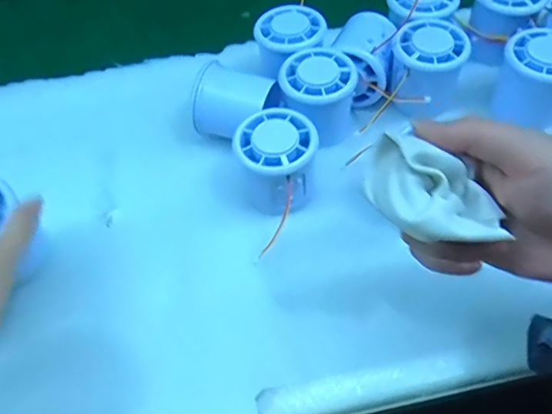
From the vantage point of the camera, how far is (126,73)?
0.473 metres

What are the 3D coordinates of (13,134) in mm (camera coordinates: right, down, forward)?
(-230, -64, 447)

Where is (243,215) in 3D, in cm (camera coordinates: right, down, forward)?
(-2.3, 0.6, 36.3)

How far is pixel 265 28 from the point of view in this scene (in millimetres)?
403

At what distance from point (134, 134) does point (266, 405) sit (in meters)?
0.258

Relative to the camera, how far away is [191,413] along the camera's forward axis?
0.999 ft

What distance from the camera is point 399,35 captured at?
0.394m

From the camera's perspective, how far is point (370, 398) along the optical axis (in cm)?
30.2

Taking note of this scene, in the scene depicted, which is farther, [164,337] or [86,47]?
[86,47]

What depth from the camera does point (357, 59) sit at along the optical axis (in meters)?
0.384

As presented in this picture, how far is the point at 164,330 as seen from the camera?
334 millimetres

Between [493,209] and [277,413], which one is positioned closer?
[493,209]

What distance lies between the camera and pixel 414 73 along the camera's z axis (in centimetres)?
38.4

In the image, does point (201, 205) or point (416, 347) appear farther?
point (201, 205)

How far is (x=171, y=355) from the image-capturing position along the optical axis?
325 mm

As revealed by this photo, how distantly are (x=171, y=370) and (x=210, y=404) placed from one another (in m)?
0.034

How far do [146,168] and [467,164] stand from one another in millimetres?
260

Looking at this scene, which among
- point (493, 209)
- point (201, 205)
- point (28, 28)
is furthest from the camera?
point (28, 28)

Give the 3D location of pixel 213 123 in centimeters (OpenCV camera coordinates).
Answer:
(-4.7, -6.3, 38.6)

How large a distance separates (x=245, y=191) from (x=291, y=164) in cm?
5.3

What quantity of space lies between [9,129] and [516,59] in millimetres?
418

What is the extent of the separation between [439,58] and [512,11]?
8.3 cm

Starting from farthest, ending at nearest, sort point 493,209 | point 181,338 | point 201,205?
1. point 201,205
2. point 181,338
3. point 493,209
